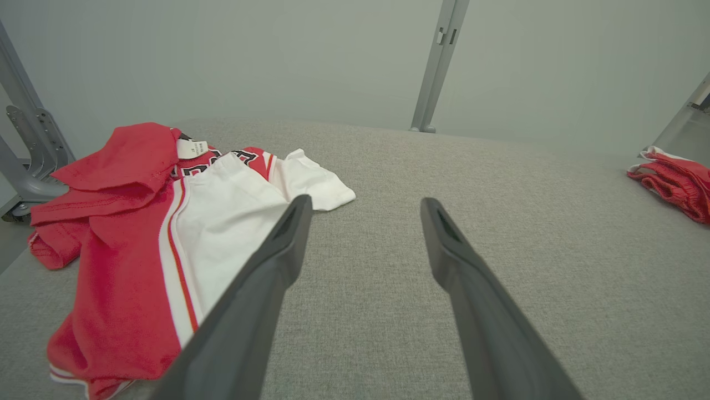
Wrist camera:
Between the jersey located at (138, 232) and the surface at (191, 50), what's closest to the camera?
the jersey located at (138, 232)

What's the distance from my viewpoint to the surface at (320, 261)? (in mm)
238 mm

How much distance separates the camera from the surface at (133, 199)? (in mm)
236 mm

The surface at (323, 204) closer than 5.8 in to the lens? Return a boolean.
false

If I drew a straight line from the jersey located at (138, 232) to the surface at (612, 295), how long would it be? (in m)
0.428 m

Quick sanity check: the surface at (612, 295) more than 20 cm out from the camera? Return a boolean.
true

